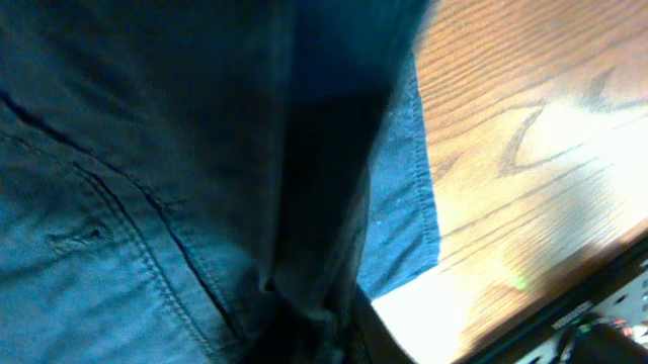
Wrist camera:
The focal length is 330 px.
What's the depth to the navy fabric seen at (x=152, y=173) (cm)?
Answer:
Approx. 17.4 centimetres.
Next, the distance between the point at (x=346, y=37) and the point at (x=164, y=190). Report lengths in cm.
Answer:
Approx. 13.6 centimetres.
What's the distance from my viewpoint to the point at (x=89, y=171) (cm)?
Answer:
Approx. 16.4 centimetres.
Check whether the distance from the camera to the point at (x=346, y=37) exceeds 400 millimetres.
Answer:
No.
